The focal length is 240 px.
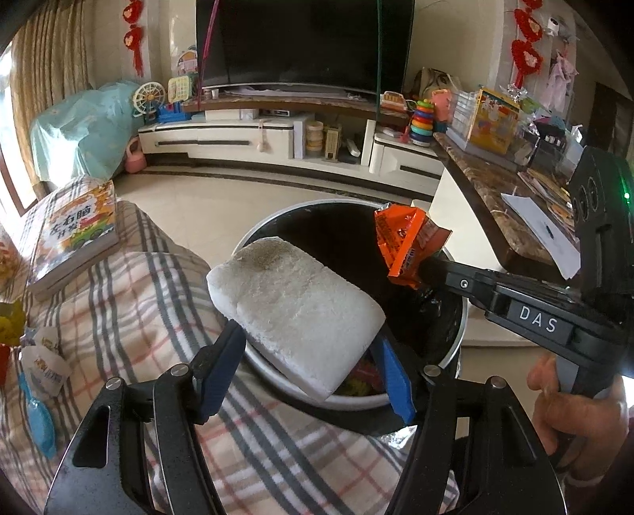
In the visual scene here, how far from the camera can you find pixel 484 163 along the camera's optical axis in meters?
0.589

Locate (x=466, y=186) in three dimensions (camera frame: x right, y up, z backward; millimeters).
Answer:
(437, 200, -534)

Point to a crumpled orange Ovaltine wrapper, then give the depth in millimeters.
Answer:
[408,241], 143 millimeters

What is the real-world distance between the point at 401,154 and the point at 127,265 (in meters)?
1.190

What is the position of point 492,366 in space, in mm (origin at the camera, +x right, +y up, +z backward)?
(609, -344, -565)

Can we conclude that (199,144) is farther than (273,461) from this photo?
Yes

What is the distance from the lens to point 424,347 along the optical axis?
19.9 cm

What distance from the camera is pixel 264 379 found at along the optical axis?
147 millimetres

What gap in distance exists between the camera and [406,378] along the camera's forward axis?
70 mm

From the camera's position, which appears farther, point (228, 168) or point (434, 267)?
point (228, 168)

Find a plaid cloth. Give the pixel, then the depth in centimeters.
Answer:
(138,297), 18.2 centimeters

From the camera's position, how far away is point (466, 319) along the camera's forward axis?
0.156 meters

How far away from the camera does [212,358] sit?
79 mm

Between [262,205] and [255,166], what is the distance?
334 mm

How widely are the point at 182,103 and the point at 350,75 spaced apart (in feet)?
3.318

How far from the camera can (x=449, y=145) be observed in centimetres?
65.9

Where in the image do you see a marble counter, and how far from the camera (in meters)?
[495,197], 0.429 meters

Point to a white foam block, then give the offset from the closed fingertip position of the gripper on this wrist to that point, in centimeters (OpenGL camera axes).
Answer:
[293, 293], offset (-0.5, 2.1, 2.4)

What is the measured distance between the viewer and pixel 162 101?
123.1 cm

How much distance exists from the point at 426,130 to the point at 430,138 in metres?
0.043

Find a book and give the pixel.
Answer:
(75, 237)

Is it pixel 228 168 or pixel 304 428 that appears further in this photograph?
pixel 228 168
